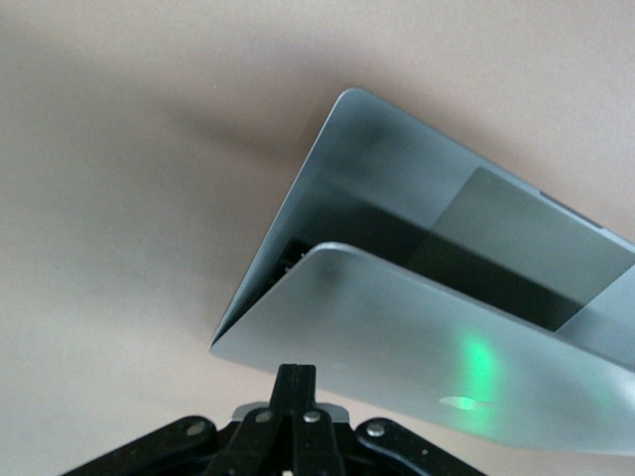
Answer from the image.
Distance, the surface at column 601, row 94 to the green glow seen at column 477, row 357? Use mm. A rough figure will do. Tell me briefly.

That's roughly 158 mm.

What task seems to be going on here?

Opening or closing a laptop

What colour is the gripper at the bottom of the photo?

Black

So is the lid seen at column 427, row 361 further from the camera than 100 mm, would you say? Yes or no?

Yes

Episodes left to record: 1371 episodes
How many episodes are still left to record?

There are 1371 episodes left to record.

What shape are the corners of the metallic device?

Rounded

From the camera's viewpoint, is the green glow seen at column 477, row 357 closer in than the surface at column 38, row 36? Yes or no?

No

